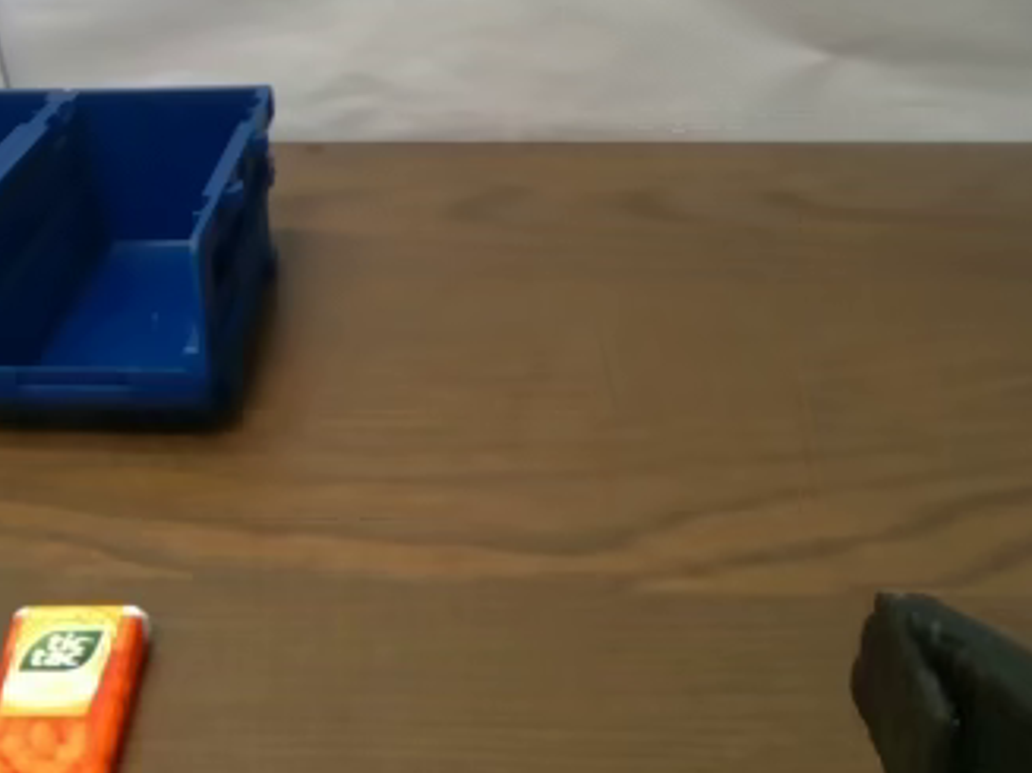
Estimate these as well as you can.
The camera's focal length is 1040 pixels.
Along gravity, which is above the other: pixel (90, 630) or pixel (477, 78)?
It's pixel (477, 78).

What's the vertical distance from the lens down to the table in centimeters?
The camera is at 24.6 centimetres.

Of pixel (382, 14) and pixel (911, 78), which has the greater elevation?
It's pixel (382, 14).

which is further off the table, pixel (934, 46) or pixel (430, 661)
Pixel (934, 46) is higher.

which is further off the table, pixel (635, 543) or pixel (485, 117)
It's pixel (485, 117).

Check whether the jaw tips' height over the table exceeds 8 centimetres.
yes

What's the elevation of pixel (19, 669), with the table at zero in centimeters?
Its height is 1.6 centimetres.

